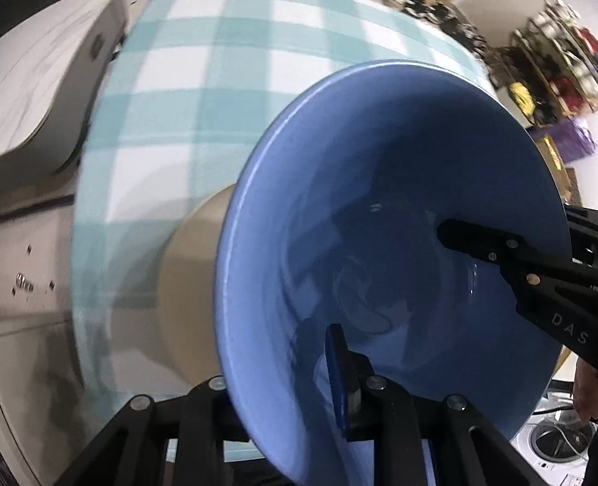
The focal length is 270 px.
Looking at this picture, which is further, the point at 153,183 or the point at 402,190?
the point at 153,183

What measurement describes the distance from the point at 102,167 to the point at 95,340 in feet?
0.497

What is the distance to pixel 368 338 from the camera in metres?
0.139

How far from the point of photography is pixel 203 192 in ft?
0.689

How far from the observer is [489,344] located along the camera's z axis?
0.129 meters

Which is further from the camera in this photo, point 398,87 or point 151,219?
point 151,219

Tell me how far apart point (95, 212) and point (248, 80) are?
0.197 meters

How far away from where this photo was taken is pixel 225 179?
0.217m

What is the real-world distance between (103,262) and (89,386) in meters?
0.111

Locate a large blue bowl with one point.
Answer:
[381,218]

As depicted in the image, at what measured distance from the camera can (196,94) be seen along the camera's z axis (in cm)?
22.1

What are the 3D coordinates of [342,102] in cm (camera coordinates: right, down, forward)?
(1.2, -4.1, 7.0)

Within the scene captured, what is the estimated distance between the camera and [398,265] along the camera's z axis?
143 mm

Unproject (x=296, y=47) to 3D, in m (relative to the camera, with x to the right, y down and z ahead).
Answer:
(-0.003, -0.241, 0.264)

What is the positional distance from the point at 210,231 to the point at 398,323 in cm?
13.8

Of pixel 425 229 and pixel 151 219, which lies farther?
pixel 151 219

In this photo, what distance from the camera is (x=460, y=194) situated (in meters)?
0.122

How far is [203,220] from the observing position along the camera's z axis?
0.583ft

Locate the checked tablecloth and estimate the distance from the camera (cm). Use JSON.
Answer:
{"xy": [199, 84], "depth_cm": 22.3}

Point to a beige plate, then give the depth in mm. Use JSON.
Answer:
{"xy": [190, 288], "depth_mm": 173}
